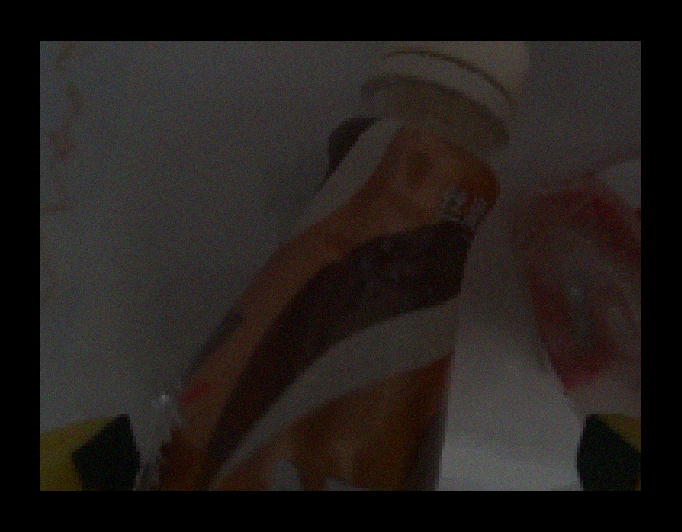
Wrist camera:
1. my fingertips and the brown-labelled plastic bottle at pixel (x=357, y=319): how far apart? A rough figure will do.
28 millimeters
